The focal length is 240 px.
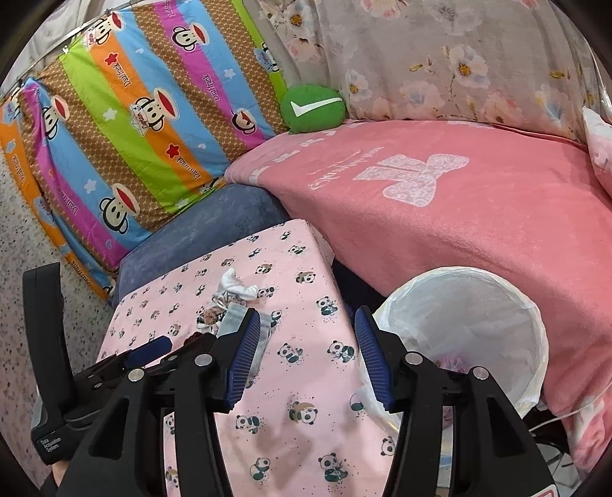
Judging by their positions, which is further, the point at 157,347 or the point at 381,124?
the point at 381,124

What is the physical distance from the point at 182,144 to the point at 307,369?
3.405 feet

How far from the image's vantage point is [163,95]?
69.7 centimetres

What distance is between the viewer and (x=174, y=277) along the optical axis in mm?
563

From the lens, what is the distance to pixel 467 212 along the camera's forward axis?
32.9 cm

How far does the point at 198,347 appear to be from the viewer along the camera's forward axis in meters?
0.148

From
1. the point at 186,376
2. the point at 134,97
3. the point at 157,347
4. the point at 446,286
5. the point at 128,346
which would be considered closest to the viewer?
the point at 186,376

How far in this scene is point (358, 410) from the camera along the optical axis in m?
0.214

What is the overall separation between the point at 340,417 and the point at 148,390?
0.223 metres

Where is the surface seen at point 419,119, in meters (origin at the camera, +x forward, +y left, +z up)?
(0.824, -0.488, 0.600)

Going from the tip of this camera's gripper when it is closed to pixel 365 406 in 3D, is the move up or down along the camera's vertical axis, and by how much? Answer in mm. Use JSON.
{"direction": "down", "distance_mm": 120}

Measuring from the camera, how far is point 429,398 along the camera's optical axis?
0.057 metres

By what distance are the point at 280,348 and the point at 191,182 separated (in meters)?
0.958

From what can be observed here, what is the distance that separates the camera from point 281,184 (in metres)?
0.711

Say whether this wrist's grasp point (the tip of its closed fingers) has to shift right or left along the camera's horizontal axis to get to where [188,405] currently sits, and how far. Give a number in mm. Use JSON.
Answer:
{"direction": "left", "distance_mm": 37}

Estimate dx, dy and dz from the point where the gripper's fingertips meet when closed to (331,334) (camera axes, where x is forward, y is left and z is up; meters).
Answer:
(0.175, -0.030, -0.066)

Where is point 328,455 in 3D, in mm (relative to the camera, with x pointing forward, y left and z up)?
(183, -22, -208)

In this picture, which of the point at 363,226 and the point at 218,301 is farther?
the point at 363,226

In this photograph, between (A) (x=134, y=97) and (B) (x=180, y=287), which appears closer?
(B) (x=180, y=287)

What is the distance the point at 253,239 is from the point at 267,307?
239mm

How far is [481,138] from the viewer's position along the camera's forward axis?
0.514 meters

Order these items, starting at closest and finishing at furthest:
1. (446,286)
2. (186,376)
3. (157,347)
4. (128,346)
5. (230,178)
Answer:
(186,376), (157,347), (446,286), (128,346), (230,178)

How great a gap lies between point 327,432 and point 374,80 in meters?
1.187

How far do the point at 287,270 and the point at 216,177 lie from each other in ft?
2.833

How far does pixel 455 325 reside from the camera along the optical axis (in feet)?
1.124

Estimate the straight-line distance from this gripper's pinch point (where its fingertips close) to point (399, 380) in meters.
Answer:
0.067

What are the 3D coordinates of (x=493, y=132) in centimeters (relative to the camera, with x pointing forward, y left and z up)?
(52.4, -62.3, 42.0)
